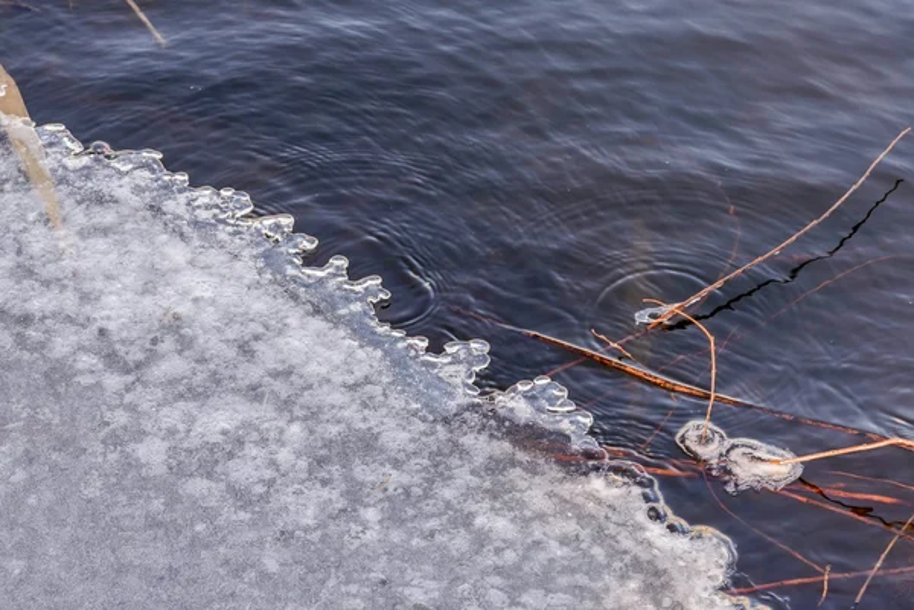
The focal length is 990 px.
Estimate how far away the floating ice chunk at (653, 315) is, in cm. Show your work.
Edge pixels: (634, 320), (669, 308)
True size: about 14.7 cm
Size in the image = sqrt((669 - 634)^2 + (320 - 308)^2) = 37 px
Distance from the camera = focal length * true size / size in the image = 990 * 14.7 / 37 = 393.3 cm
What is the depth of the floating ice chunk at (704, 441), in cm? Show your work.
Edge pixels: (682, 426), (722, 453)
True size: about 16.8 cm
Size in the image = sqrt((722 - 682)^2 + (453 - 426)^2) = 48 px
Distance from the camera = focal length * true size / size in the image = 990 * 16.8 / 48 = 346.5 cm
